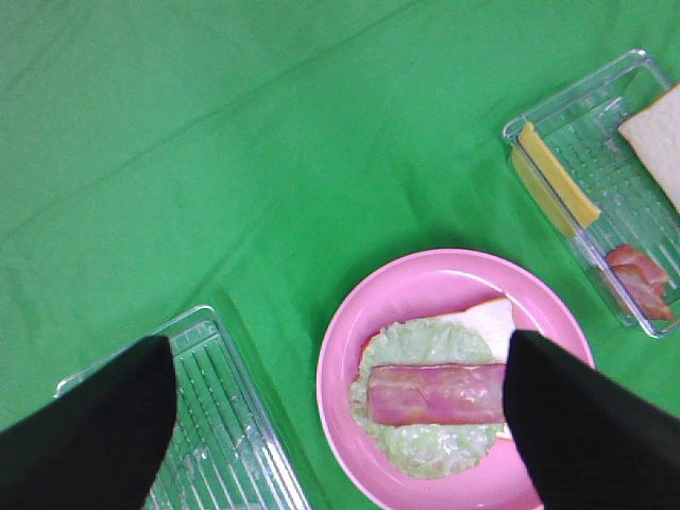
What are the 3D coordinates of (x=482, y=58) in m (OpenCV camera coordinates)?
(0.133, -0.159, 0.483)

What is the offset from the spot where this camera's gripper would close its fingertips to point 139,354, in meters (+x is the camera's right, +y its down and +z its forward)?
(-0.039, -0.007, -0.016)

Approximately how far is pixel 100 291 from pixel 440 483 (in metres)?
0.323

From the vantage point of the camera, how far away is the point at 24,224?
18.76 inches

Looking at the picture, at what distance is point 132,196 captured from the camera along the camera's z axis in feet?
1.563

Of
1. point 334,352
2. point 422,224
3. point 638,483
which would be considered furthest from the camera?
point 422,224

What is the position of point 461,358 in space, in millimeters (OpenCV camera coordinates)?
(94, 97, 402)

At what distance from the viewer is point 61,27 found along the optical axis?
0.516 metres

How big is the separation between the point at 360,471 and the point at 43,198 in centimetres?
36.4

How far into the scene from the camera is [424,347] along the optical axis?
407 millimetres

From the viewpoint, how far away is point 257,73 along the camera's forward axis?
49.3cm

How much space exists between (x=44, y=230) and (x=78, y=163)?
0.067 metres

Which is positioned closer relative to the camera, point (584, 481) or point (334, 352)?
point (584, 481)

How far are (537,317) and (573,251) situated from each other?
0.218 ft

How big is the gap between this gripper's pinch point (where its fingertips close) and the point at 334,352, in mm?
304

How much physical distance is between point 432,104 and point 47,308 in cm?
38.5

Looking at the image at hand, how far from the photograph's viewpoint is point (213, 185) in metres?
0.474

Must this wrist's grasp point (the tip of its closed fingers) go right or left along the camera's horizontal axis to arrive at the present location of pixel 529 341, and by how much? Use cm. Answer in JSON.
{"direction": "right", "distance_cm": 4.0}

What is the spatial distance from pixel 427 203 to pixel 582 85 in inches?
6.88

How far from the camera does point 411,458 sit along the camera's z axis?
1.297ft

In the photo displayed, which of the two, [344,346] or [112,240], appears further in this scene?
[112,240]

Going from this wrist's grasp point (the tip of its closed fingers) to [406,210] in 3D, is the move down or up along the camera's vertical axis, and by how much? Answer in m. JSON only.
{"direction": "up", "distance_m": 0.050}

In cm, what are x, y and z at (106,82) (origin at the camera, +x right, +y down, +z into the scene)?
(-21.9, -14.1, 50.0)

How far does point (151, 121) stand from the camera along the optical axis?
1.607 ft

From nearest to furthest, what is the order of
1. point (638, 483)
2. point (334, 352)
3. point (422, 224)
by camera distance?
point (638, 483), point (334, 352), point (422, 224)

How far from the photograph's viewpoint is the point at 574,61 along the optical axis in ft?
1.571

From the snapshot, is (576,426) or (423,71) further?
(423,71)
